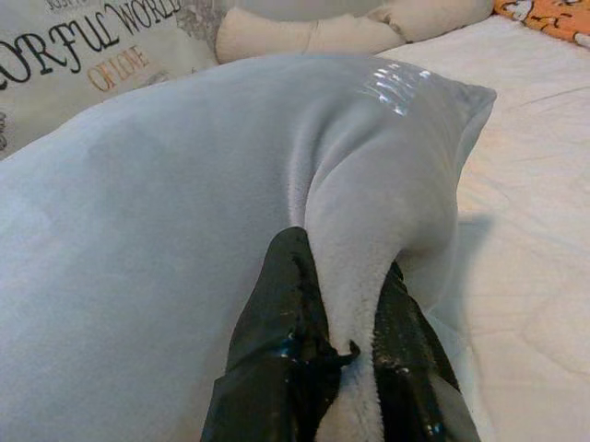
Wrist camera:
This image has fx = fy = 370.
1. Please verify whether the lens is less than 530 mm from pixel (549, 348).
yes
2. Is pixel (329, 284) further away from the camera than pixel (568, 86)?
no
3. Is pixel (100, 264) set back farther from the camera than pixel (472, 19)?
no
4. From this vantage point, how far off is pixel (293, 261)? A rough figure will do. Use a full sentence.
From the lens, pixel (293, 261) is about 70 mm away.
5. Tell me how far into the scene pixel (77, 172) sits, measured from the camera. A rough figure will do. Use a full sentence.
The distance between the lens and pixel (77, 172) is 120 mm.
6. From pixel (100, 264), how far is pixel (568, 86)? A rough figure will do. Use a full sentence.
The direct distance between pixel (100, 264) and pixel (568, 86) works out to 678 mm.
